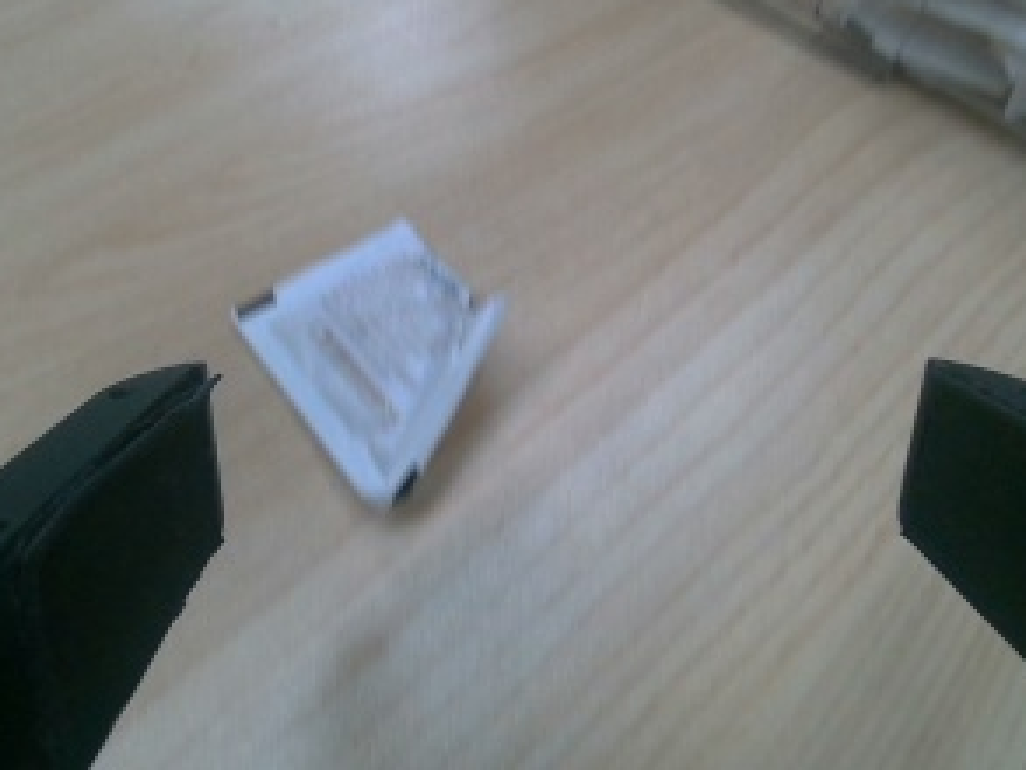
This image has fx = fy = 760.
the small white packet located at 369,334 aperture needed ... 0.047 meters
